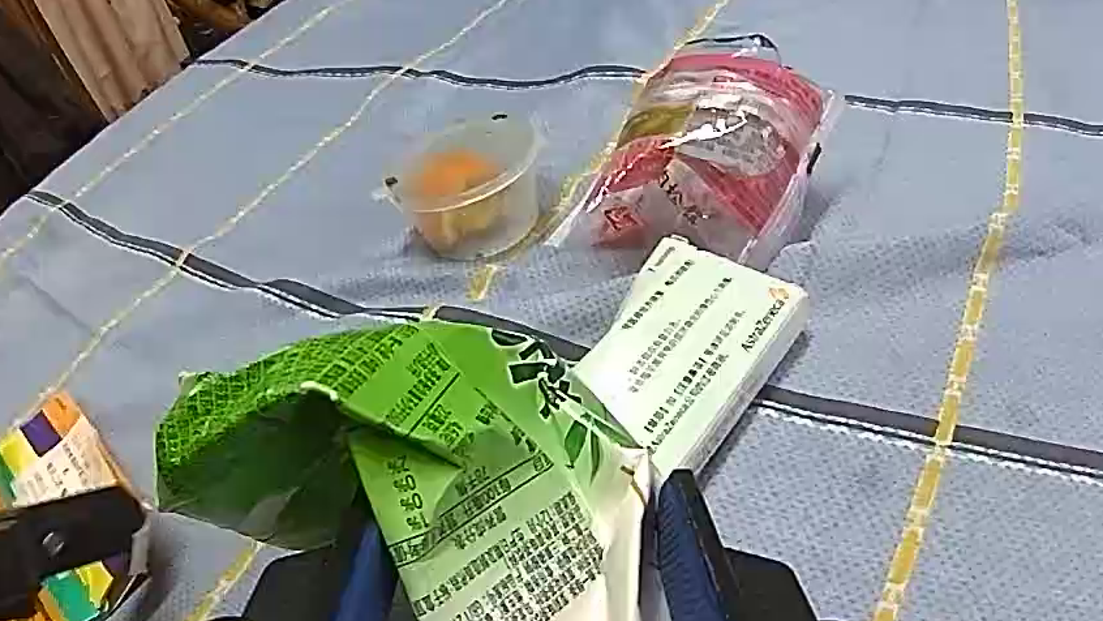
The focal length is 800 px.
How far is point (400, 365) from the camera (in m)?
0.113
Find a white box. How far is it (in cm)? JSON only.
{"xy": [699, 368], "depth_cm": 18.8}
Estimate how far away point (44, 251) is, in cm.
39.0
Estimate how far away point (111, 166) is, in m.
0.450
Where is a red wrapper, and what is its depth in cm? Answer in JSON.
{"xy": [712, 159], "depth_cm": 22.1}
